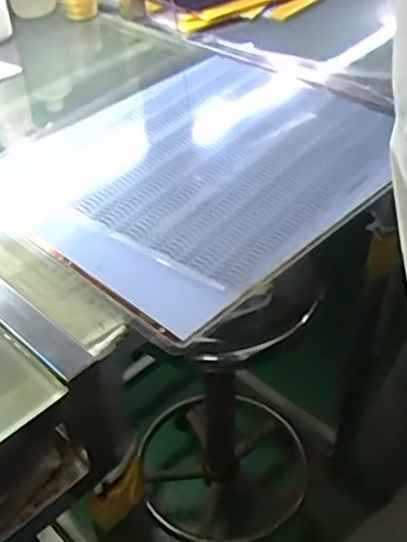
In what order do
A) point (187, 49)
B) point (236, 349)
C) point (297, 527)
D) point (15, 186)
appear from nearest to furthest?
point (236, 349)
point (187, 49)
point (15, 186)
point (297, 527)

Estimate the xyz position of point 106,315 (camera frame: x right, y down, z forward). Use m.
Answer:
(-0.080, 0.037, 0.517)

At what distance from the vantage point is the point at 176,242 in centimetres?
58.5

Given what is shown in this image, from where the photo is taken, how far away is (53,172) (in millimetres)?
1102

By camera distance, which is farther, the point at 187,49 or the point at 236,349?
the point at 187,49

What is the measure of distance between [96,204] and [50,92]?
0.555 metres

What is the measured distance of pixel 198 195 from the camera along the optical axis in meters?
0.635

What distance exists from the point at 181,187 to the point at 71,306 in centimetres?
18.6

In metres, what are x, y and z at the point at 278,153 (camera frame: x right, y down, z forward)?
(0.080, -0.126, 0.692)

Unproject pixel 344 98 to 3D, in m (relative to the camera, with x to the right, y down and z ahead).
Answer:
(0.170, -0.208, 0.783)

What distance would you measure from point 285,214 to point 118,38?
587 millimetres

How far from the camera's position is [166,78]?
83.8 cm

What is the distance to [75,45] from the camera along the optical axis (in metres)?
1.123

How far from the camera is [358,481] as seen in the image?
47.21 inches

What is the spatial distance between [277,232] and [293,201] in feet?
0.172

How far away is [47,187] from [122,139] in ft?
0.691

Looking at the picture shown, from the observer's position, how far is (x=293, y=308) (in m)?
0.794

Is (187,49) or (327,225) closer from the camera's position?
(327,225)

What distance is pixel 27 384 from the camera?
469mm

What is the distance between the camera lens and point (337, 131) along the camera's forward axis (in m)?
0.724

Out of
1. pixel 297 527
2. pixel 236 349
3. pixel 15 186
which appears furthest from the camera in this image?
pixel 297 527

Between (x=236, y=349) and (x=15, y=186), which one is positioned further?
(x=15, y=186)

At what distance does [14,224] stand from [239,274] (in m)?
0.608
